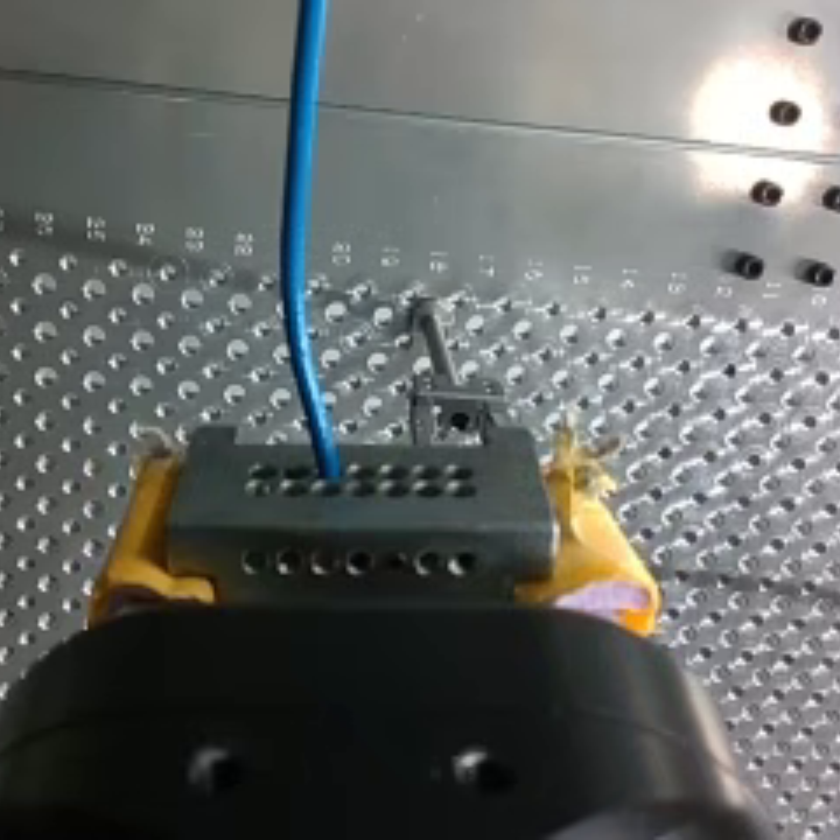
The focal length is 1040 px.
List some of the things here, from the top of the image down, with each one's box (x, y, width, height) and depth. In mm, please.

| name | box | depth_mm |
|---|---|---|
| black screw | [802, 259, 34, 28] | 432 |
| metal bolt | [413, 298, 45, 87] | 436 |

